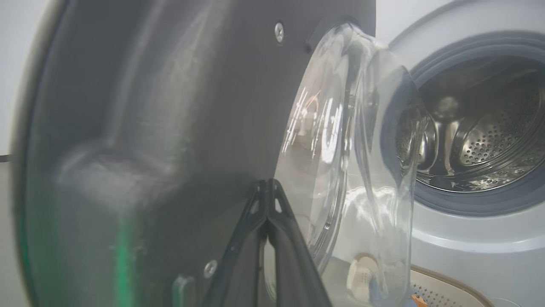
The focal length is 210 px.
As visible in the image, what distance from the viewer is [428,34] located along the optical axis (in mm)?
312

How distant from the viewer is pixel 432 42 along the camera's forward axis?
0.313 meters

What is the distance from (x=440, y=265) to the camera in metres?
0.438

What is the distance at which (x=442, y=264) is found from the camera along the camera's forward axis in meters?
0.436

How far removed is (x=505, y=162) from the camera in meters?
0.372

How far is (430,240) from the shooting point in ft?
1.432

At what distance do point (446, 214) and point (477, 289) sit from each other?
170mm

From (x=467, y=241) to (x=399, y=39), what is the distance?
1.344 feet

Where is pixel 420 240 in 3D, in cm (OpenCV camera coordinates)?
(32.7, 19.9, 44.7)

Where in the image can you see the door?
(170, 106)

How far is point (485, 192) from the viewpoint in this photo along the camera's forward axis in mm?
381

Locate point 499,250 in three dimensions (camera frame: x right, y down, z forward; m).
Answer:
(0.429, 0.190, 0.367)

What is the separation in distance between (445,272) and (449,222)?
0.394 feet

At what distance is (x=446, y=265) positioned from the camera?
1.419 ft
